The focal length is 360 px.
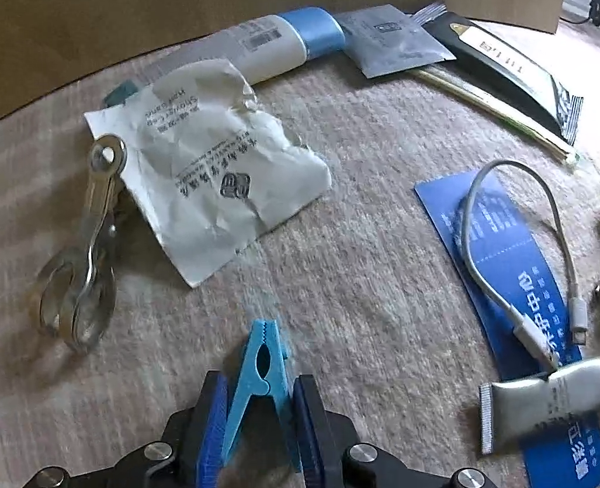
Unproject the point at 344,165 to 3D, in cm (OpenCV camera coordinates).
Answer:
(2.2, -3.8, 17.2)

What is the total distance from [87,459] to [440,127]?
0.791 ft

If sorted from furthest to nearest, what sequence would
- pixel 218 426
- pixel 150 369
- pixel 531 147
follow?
pixel 531 147, pixel 150 369, pixel 218 426

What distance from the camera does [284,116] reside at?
0.610ft

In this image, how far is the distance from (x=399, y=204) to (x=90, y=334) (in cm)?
14.8

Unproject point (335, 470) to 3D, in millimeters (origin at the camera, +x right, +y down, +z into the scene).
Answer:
(9, 50, 69)

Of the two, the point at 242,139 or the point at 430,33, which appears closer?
the point at 242,139

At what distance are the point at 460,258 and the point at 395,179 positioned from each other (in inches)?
1.91

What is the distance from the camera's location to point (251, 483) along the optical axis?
0.109m

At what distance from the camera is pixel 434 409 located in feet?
0.408

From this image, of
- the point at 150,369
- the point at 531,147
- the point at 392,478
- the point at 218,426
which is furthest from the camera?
the point at 531,147

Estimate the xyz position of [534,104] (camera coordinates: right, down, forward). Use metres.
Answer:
(0.165, -0.101, 0.199)

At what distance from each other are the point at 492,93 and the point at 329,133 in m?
0.131

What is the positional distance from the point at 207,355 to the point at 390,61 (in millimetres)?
198

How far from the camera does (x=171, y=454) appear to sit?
0.069 m

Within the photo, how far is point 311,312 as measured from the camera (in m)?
0.139

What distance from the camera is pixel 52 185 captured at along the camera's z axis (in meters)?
0.165

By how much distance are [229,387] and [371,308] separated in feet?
0.208

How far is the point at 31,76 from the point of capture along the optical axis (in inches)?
7.30

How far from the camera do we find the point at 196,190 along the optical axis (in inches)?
5.75

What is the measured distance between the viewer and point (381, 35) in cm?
21.0

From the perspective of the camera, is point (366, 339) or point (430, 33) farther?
point (430, 33)

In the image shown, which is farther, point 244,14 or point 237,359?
point 244,14
